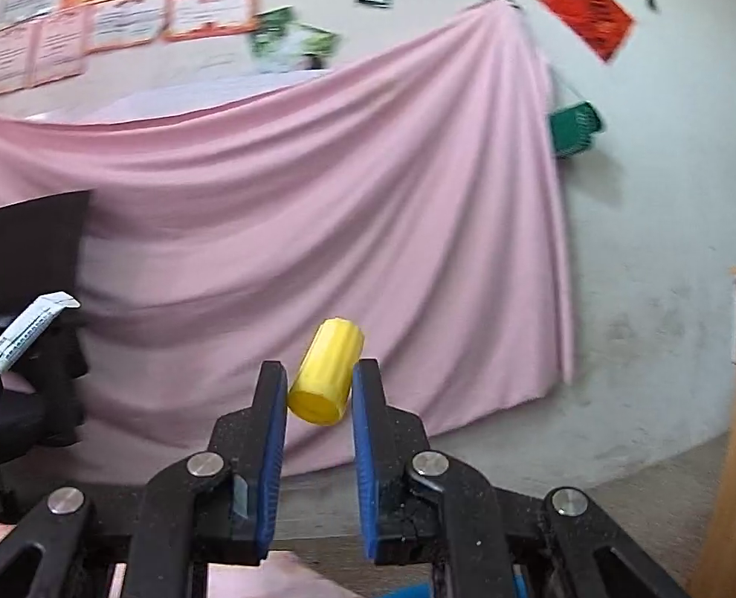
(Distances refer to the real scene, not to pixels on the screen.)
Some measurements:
* **range pixel (546, 256) to pixel (227, 396):** 35.0 inches
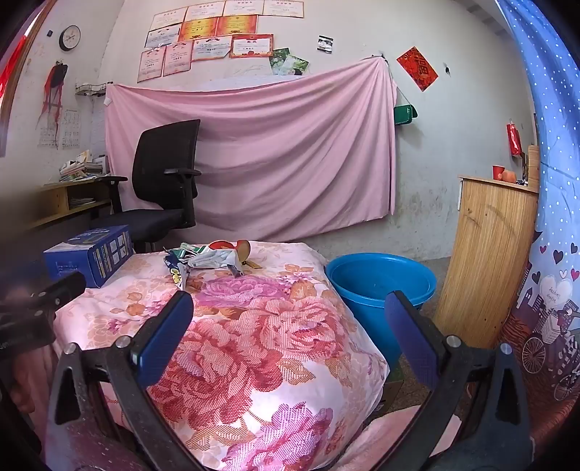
* **range pixel (188, 338) to pixel (432, 76):** 85.0 inches
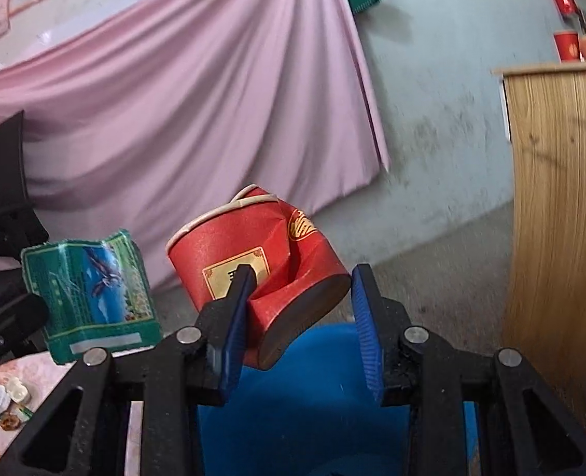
* **range pixel (249, 12) to pixel (489, 5):** 52.1 inches
